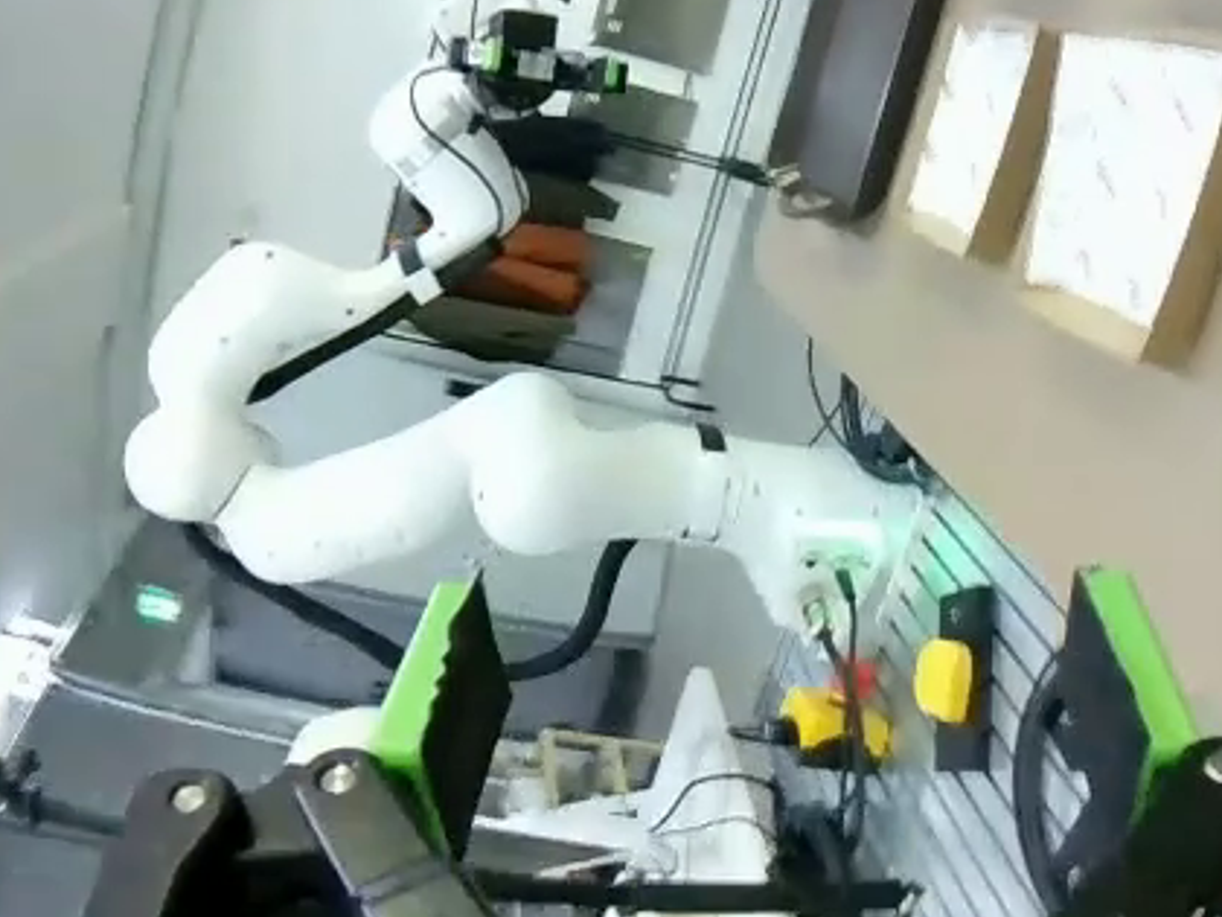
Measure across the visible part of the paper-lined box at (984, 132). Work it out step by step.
Real size ≈ 14.6 cm
Opposite edges: (950, 248), (1018, 22)
Size in pixels = √((1018 − 950)² + (248 − 22)²) = 236 px
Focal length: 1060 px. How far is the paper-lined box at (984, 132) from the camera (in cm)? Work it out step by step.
Distance = focal length × real size ÷ size in pixels = 1060 × 14.6 ÷ 236 = 65.6 cm
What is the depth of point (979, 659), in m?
0.777
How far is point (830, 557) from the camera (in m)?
0.968
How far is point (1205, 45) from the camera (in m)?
0.447
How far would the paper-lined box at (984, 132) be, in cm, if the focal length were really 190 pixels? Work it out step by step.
Distance = focal length × real size ÷ size in pixels = 190 × 14.6 ÷ 236 = 11.8 cm
